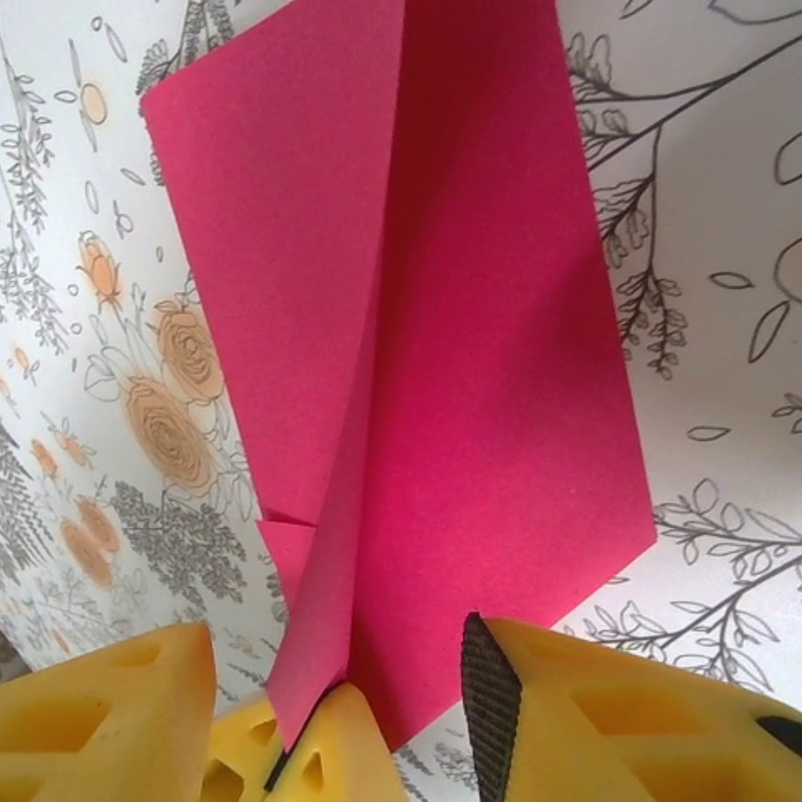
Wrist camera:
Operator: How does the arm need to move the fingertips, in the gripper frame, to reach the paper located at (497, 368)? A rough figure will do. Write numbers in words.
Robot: Three centimetres to the right; three centimetres up; three centimetres forward.
